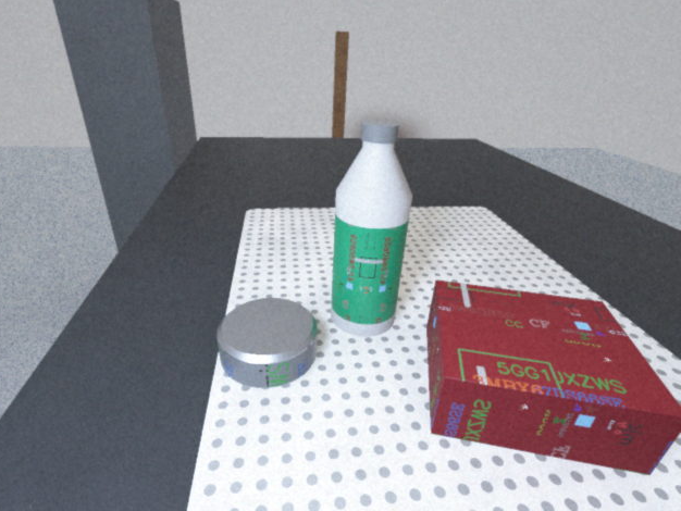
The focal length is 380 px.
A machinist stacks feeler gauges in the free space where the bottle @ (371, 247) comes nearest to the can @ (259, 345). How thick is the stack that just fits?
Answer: 0.031 m
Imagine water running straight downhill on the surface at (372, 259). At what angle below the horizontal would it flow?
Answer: 90°
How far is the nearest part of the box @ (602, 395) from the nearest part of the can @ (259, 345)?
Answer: 0.098 m
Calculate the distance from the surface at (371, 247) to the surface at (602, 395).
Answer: 0.186 m
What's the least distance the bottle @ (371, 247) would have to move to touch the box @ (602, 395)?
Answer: 0.032 m
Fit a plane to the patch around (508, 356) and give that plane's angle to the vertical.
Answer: 90°
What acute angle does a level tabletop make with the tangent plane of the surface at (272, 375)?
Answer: 90°
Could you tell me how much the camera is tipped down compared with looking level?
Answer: 29°
